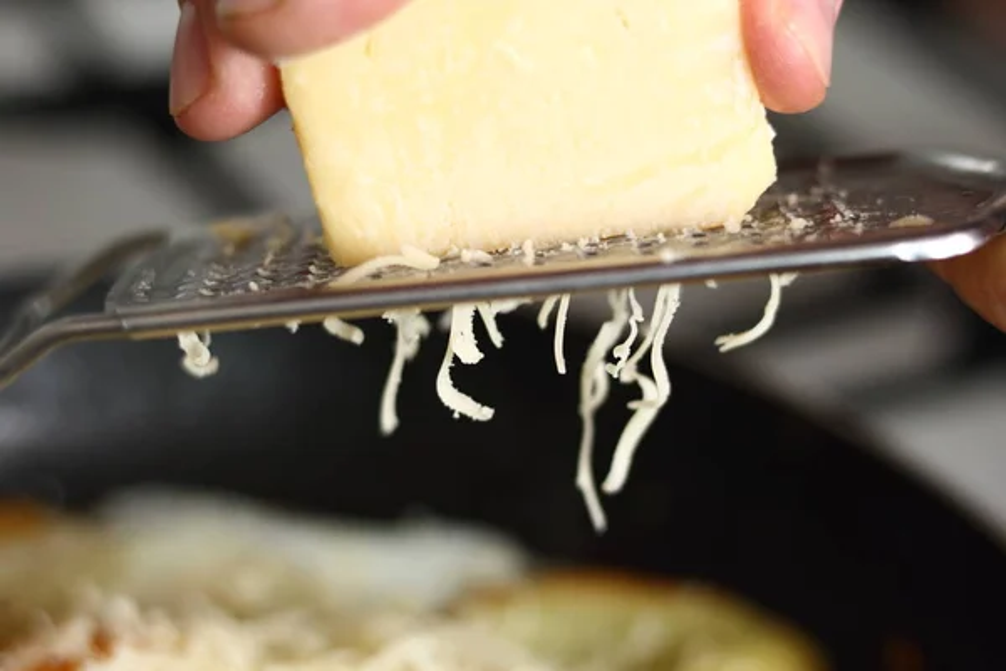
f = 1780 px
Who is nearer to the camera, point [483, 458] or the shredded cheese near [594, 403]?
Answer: The shredded cheese near [594, 403]
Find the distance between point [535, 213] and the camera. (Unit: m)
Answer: Around 0.198 m
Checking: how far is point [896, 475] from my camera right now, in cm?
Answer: Around 26.2 cm
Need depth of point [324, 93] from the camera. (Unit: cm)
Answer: Around 19.4 cm
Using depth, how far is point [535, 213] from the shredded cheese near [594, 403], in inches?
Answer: Around 1.8 in
